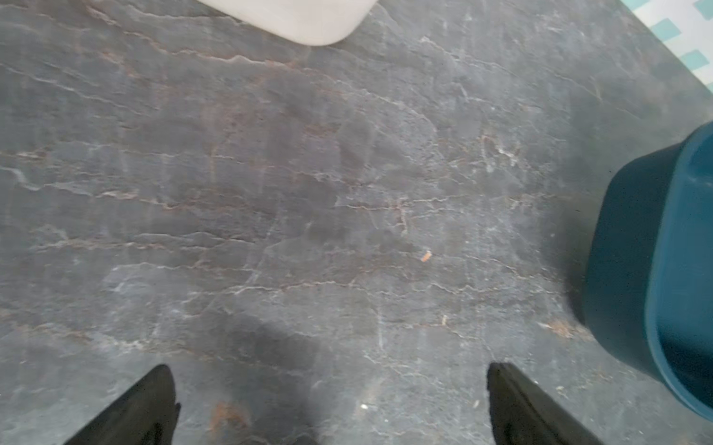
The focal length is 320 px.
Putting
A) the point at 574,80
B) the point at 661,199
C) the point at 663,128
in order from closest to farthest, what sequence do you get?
the point at 661,199
the point at 574,80
the point at 663,128

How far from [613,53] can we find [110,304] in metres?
0.46

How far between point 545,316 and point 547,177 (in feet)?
0.33

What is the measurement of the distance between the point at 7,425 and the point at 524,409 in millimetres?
183

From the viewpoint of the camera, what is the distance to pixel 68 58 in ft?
0.44

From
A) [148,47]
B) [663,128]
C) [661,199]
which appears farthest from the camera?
[663,128]

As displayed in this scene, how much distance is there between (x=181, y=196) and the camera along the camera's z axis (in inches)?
5.90

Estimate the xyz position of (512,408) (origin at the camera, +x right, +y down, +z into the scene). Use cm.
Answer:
(3.8, 4.3, 8.6)

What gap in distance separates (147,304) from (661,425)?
395 mm

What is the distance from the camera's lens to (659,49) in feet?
1.22

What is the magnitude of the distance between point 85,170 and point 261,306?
0.10 meters

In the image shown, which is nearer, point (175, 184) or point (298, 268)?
point (175, 184)

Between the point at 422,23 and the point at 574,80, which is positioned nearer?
the point at 422,23

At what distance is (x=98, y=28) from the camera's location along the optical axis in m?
0.14

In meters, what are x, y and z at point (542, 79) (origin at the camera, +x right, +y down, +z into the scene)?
(0.156, -0.115, 0.280)

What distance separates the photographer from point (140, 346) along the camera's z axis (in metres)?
0.14

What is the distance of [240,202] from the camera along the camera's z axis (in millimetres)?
162

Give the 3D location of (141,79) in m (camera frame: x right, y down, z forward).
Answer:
(-0.108, -0.067, 0.146)

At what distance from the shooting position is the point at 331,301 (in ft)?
0.59

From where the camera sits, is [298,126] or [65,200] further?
[298,126]

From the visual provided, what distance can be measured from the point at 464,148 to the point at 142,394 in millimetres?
223

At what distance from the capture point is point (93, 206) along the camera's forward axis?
133 mm

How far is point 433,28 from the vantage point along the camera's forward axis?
234mm
